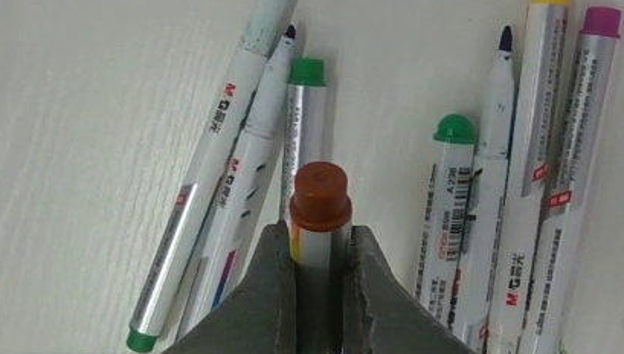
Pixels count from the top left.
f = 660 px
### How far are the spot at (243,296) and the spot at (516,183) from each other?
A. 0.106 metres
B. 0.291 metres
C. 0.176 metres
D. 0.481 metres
A

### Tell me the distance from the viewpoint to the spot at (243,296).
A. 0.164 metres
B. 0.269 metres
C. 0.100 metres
C

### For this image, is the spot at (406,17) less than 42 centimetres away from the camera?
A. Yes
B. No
A

